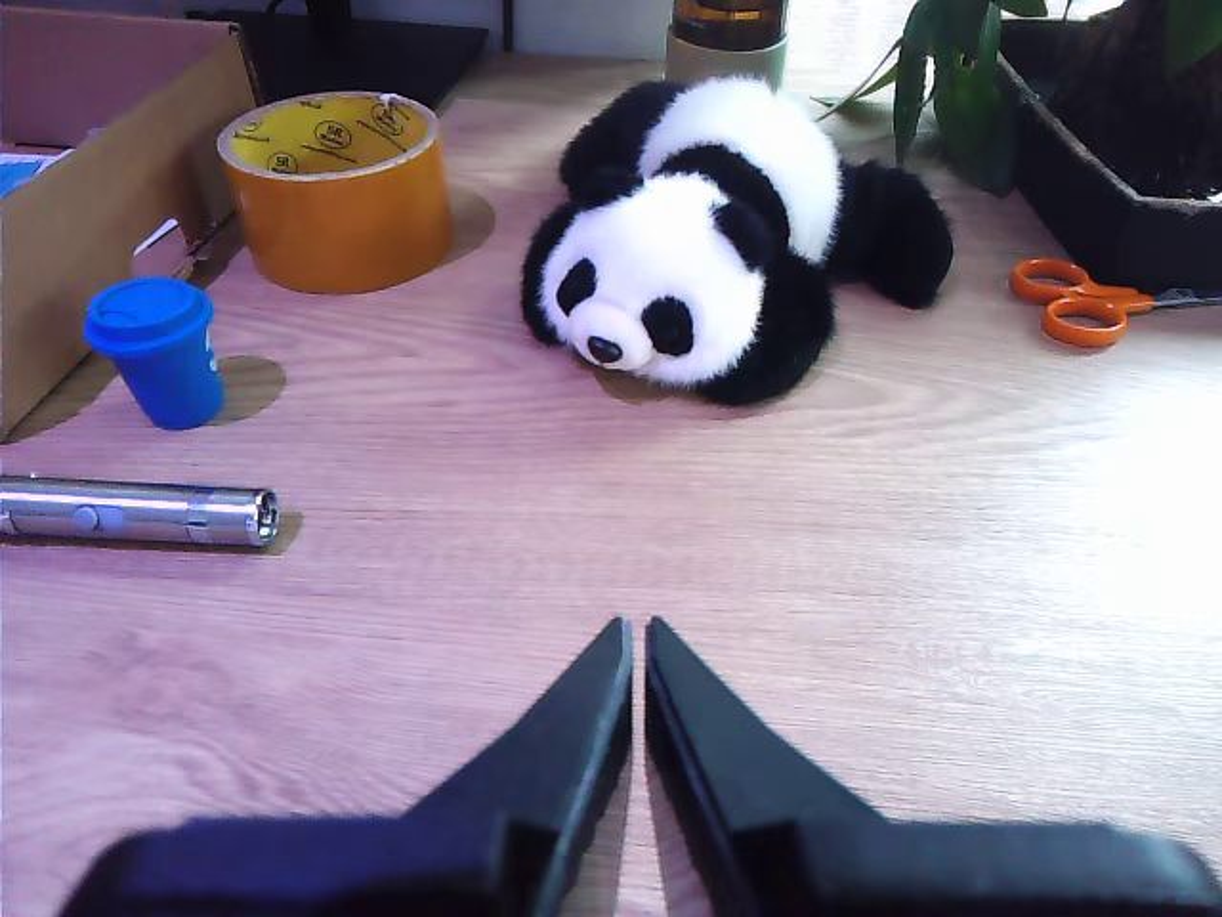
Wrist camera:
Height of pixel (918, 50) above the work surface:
0.04 m
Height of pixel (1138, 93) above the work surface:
0.05 m
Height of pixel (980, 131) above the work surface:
0.02 m
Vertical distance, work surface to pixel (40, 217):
0.05 m
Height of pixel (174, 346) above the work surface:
0.03 m
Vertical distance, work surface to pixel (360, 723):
0.00 m
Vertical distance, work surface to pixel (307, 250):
0.02 m
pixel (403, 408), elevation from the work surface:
0.00 m
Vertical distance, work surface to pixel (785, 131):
0.06 m
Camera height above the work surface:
0.20 m
